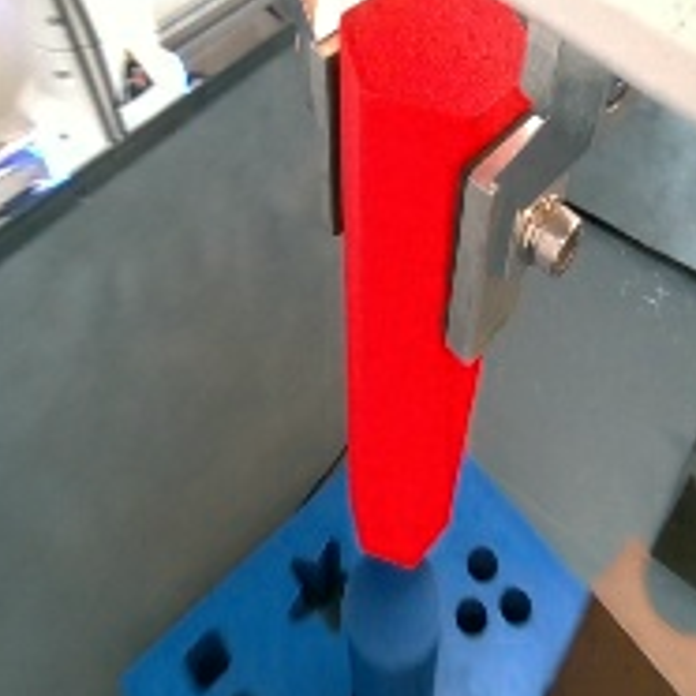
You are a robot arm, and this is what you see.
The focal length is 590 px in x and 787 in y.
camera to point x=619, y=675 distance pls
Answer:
24 cm
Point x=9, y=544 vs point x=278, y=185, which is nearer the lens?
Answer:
point x=9, y=544
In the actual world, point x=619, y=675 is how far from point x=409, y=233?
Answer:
18 cm
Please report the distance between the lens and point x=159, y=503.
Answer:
37 cm
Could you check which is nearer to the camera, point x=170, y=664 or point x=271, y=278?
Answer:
point x=170, y=664
